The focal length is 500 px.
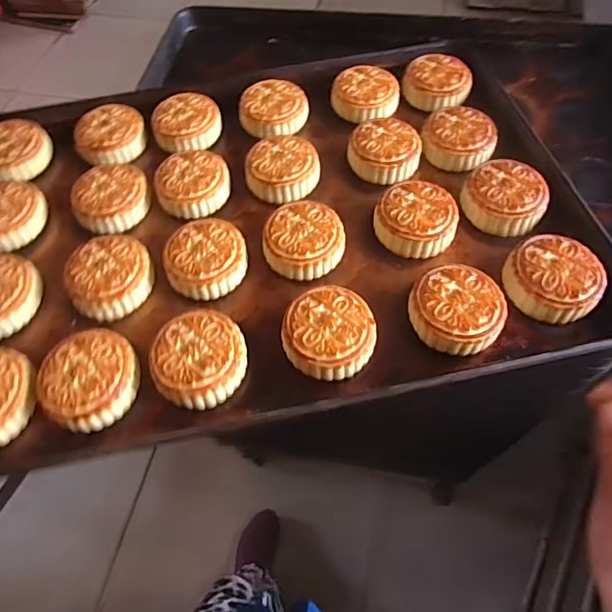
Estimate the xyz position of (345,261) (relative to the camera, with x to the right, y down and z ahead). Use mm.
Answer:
(35, -42, 455)

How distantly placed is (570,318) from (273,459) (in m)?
1.093

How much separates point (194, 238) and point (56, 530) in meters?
1.179

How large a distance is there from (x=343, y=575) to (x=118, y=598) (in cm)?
55.7

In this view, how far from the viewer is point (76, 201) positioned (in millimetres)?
467

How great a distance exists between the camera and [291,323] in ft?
1.304

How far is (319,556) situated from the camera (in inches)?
52.26

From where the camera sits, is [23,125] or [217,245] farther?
[23,125]

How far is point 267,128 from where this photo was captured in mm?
522

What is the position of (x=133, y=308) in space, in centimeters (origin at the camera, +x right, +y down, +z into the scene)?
(-15.5, 0.0, 44.1)

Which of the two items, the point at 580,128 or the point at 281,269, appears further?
the point at 580,128

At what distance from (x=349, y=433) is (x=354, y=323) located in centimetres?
103.1

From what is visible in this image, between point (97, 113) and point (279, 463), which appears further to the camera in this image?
point (279, 463)

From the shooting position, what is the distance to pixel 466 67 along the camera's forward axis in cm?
54.7

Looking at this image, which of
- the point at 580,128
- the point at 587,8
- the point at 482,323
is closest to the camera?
the point at 482,323

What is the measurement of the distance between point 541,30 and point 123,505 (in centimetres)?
138.7

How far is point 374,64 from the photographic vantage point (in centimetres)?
56.2

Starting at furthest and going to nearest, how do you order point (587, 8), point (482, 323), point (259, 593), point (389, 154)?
point (587, 8), point (259, 593), point (389, 154), point (482, 323)

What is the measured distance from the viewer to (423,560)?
127.3 cm

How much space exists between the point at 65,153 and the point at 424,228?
0.409 metres

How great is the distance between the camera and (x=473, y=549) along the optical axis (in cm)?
123.5

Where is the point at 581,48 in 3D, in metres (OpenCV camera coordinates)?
(0.351, -0.329, 0.610)

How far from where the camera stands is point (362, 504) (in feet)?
4.397
